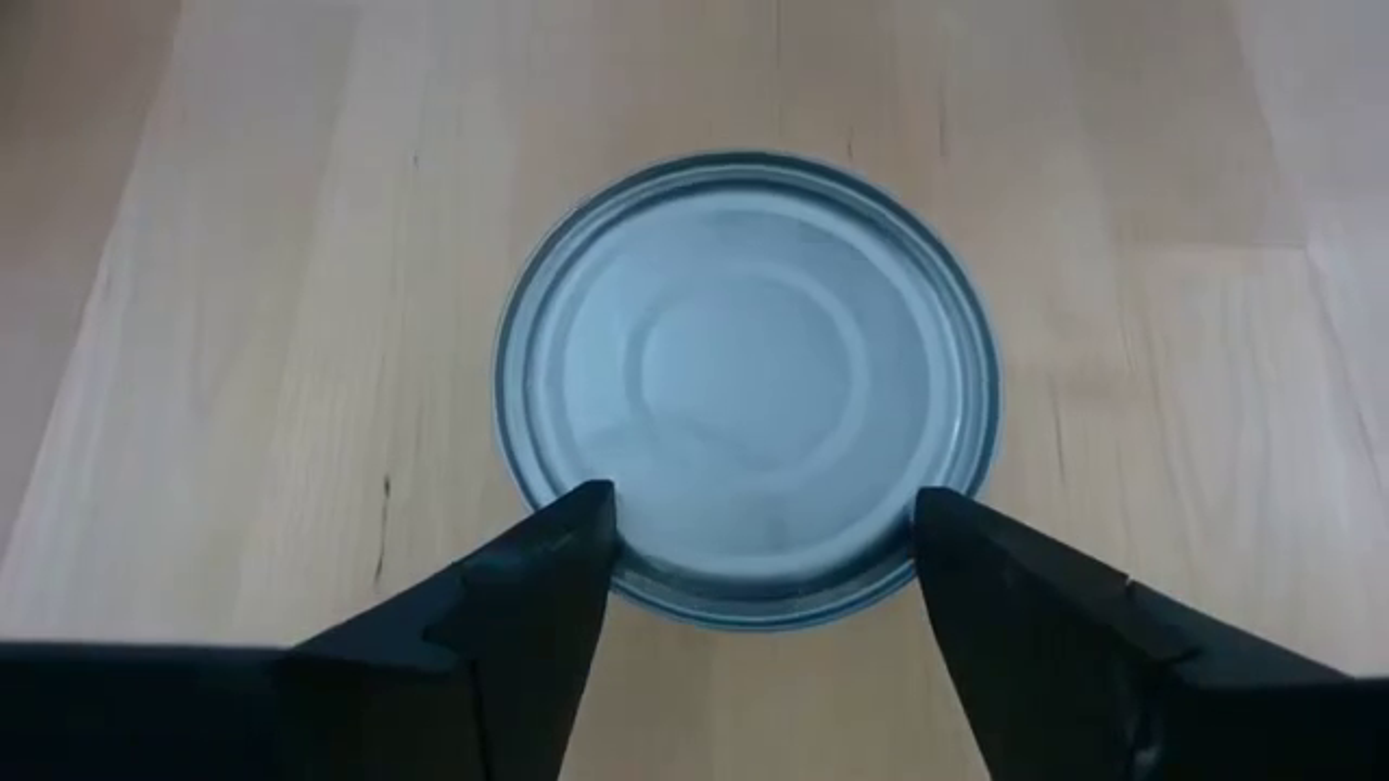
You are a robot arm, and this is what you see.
(1) Camera distance of the low round tin located at (745, 380)?
Solution: approx. 11.4cm
(2) narrower than 10cm, the low round tin located at (745, 380)?
Solution: yes
